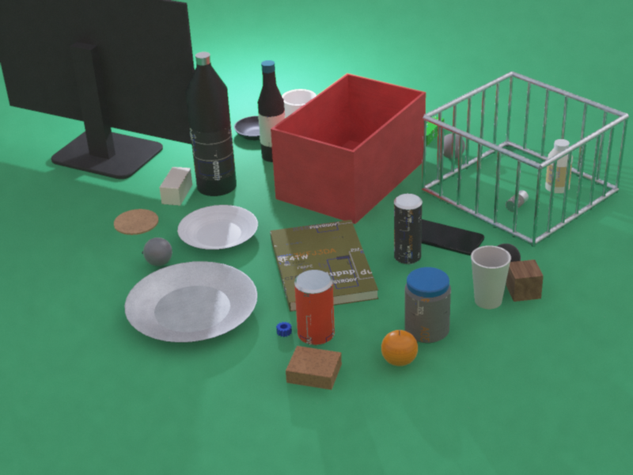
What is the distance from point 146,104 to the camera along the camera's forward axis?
235.3cm

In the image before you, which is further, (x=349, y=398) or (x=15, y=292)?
(x=15, y=292)

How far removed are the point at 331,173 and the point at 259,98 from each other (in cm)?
30.4

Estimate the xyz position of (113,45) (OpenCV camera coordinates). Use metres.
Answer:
(-0.436, -0.412, 2.307)

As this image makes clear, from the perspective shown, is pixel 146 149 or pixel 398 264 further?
pixel 146 149

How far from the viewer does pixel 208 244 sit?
2165mm

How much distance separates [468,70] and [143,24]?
3.073ft

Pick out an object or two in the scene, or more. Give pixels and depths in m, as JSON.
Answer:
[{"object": "bottle", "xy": [210, 130], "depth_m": 2.235}, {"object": "plate", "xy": [191, 302], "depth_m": 2.007}]

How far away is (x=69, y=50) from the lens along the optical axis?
237.2 centimetres

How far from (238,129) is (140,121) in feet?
0.849

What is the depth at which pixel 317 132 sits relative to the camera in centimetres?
236.7

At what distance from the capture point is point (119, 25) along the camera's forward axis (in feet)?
7.452

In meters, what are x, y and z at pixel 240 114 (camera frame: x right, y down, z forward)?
(-0.186, -0.302, 2.639)

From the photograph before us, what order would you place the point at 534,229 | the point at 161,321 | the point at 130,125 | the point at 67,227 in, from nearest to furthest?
the point at 161,321 < the point at 534,229 < the point at 67,227 < the point at 130,125

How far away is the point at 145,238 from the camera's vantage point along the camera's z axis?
86.54 inches

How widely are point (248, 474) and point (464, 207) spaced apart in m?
0.827

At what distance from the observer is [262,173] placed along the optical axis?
94.34 inches

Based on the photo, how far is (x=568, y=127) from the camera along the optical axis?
8.252 ft
